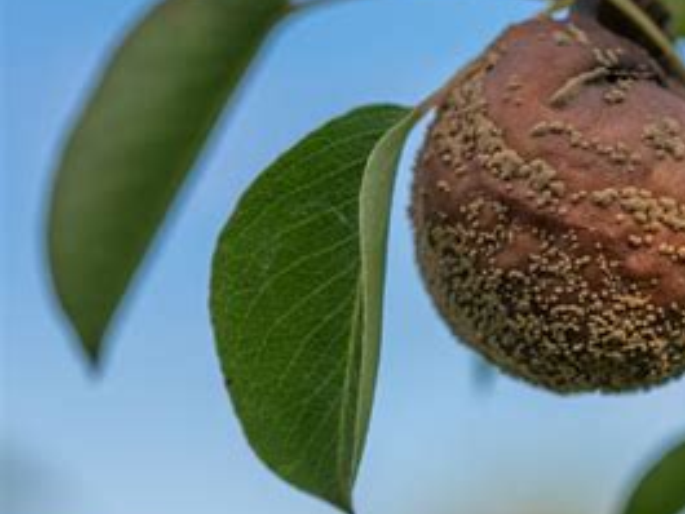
> The green leaf near (x=308, y=298) — depth? Tell me briefly.
Roughly 37.6 centimeters from the viewpoint.
> What's the camera depth reading for the brown rotten pear? Tell me briefly.
Its depth is about 36.7 centimeters.
> how far away is the point at (x=252, y=254) from the camera in this shot
Tell me briefly.
That's 37.9 centimeters.
